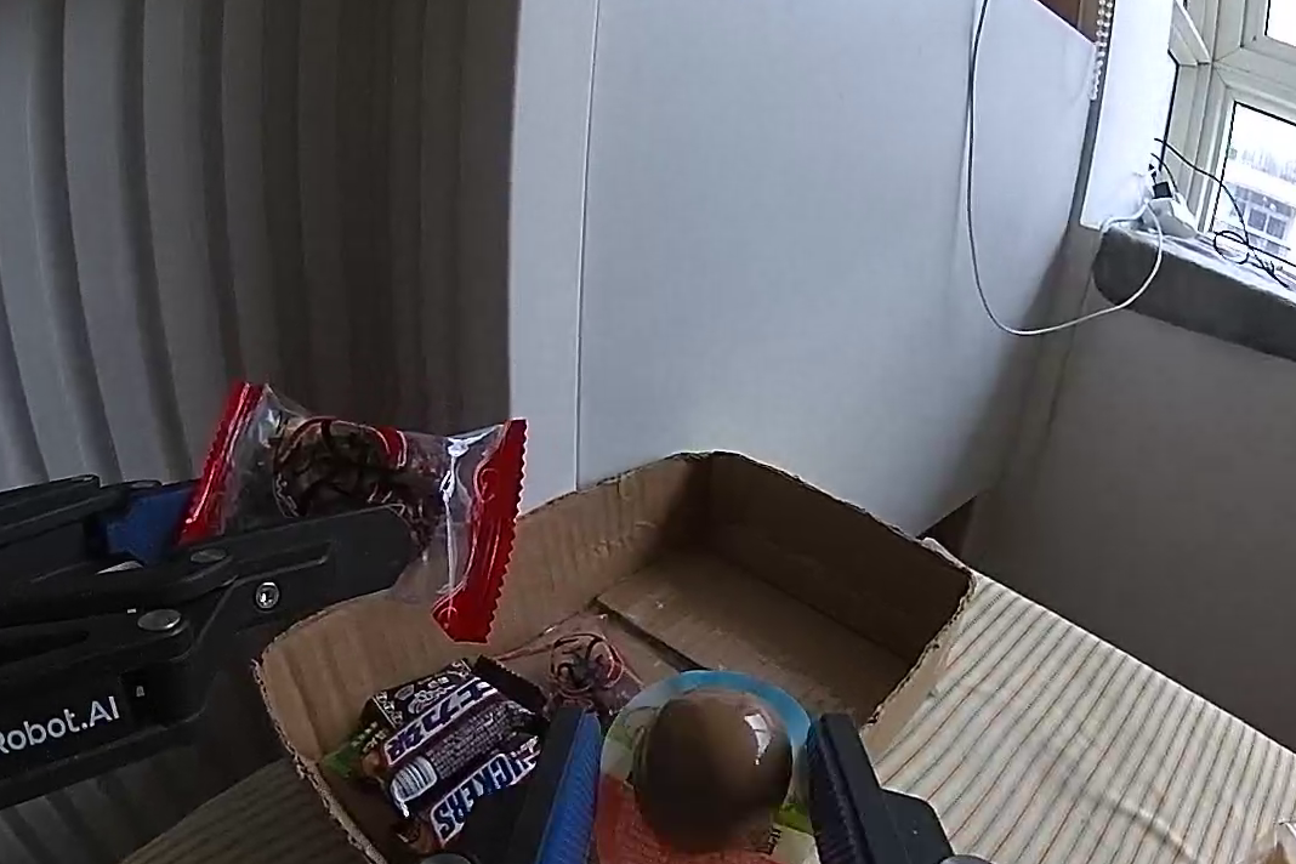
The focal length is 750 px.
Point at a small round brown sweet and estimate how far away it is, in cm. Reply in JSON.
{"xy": [714, 768], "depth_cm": 11.1}
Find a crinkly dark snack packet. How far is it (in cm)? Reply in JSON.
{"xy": [458, 735], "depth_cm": 25.3}
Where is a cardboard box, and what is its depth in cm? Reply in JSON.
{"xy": [706, 560], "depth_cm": 40.2}
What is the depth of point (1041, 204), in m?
0.59
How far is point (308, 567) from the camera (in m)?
0.13
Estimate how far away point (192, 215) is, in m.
0.27
